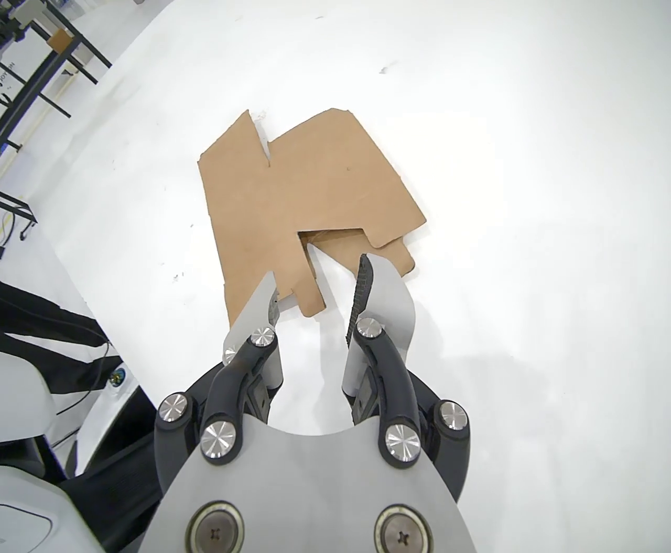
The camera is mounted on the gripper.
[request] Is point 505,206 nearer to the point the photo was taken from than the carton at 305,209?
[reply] yes
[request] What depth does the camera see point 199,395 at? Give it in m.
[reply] It's roughly 0.078 metres from the lens.
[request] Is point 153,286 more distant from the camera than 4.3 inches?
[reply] yes
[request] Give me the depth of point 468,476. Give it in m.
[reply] Looks like 0.119 metres.
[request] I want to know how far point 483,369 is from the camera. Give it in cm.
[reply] 13.2 centimetres from the camera.
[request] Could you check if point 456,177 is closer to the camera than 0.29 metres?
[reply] yes
